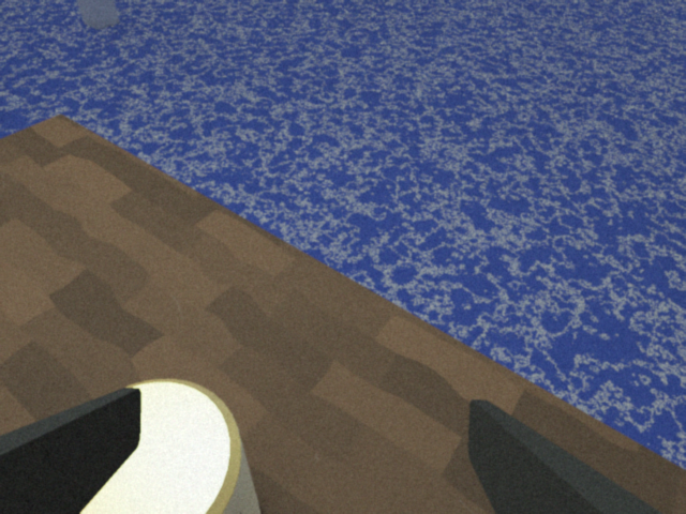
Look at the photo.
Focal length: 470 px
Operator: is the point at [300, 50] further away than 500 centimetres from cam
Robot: no
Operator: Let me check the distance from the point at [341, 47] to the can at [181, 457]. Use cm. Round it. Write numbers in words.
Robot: two hundred sixty-eight centimetres
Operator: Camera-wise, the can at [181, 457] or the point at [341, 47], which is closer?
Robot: the can at [181, 457]
